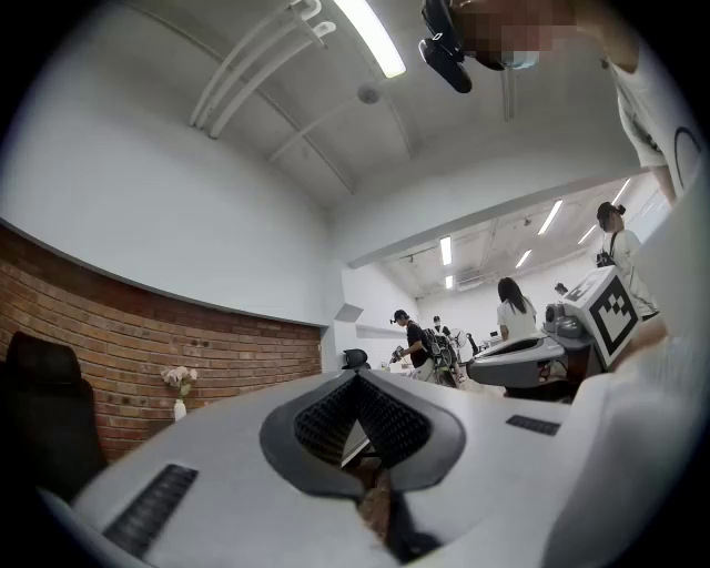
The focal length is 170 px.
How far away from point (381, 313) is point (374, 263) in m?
1.13

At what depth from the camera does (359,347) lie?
238.9 centimetres

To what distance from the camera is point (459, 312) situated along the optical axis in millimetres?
5016

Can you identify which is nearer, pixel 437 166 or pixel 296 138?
pixel 296 138

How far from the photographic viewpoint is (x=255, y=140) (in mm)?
1319

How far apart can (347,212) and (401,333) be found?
2.88m

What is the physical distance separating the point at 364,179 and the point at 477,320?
529.7 centimetres

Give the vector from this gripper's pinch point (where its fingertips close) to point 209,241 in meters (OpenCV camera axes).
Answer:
(-0.961, -0.335, 0.762)

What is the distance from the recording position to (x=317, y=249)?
1948 mm

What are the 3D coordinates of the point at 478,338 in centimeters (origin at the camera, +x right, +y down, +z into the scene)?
(391.2, 173.4, 445.4)

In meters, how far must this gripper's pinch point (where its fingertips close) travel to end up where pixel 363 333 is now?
2.58

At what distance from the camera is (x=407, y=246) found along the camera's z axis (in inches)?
71.45

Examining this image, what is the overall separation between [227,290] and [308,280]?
0.81 metres

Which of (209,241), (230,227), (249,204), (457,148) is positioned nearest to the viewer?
(209,241)

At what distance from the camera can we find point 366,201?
6.865ft

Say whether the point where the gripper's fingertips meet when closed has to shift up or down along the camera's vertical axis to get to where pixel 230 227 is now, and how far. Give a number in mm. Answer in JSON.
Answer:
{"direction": "up", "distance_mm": 468}

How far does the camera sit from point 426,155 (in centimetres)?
177.3

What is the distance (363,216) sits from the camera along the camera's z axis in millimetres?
2046

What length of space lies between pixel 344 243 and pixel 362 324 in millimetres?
1113

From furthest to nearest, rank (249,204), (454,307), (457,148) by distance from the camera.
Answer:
(454,307), (457,148), (249,204)

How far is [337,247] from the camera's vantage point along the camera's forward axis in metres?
2.12

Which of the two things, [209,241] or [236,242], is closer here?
[209,241]

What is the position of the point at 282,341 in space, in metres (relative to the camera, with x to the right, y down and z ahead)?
(-0.617, 0.485, 1.317)

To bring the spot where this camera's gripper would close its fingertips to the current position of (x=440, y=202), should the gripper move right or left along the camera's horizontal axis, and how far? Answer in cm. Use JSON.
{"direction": "right", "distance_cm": 89.3}

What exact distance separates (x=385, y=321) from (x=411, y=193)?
7.098 ft

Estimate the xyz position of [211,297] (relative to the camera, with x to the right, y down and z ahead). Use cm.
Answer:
(-85.5, 8.1, 81.6)
